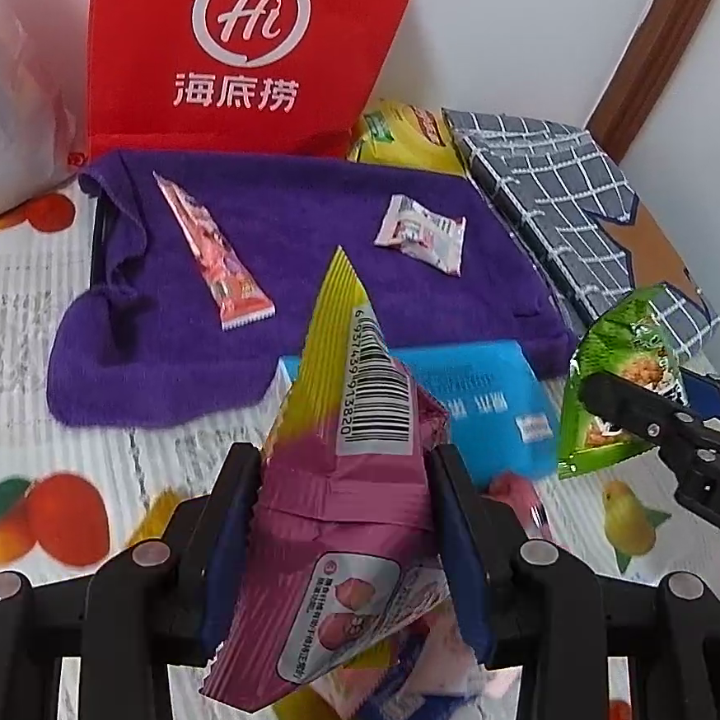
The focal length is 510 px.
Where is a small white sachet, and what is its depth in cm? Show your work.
Location: (423, 235)
Opposite edges: (382, 218), (462, 249)
Span in pixels = √((462 - 382)² + (249 - 218)²) = 86 px
Actual span ≈ 7.4 cm
Depth = focal length × actual span / span in pixels = 510 × 7.4 / 86 = 43.9 cm
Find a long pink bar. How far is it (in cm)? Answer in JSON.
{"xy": [211, 260], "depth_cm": 32.5}
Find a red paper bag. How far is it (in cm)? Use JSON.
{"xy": [253, 12], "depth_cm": 29.9}
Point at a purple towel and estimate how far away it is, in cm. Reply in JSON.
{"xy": [286, 282], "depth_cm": 35.5}
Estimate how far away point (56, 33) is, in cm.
33.4
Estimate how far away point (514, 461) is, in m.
0.247
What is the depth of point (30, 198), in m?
0.335
